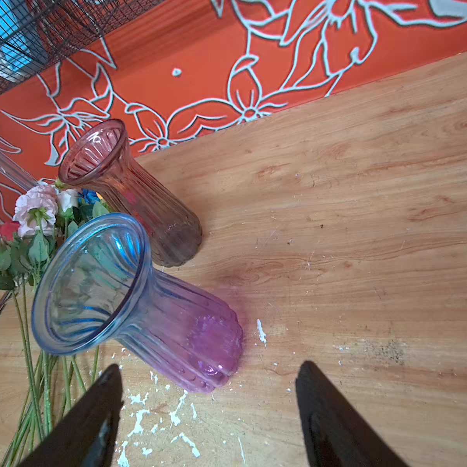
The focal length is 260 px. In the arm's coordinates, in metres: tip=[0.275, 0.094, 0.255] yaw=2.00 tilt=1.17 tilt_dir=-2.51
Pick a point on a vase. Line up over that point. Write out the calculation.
Vase: pixel (104, 297)
Going straight down, the gripper lands at: (309, 416)
Error right in the image ≈ -0.128 m
Error up in the image ≈ 0.074 m
Image right, in the arm's axes = (cos(yaw), sin(yaw)) = (cos(2.00), sin(2.00)) = (-0.416, 0.909)
Image up, in the arm's axes = (-sin(yaw), cos(yaw)) = (-0.909, -0.416)
Move = error right * image right + error up * image up = -0.128 * (-0.416, 0.909) + 0.074 * (-0.909, -0.416) = (-0.014, -0.147) m
Target = tip + move = (0.275, 0.094) + (-0.014, -0.147) = (0.261, -0.053) m
Length of the move = sqrt((-0.014)^2 + (-0.147)^2) = 0.148 m
Already lined up (within 0.02 m)? 0.148 >= 0.02, so no
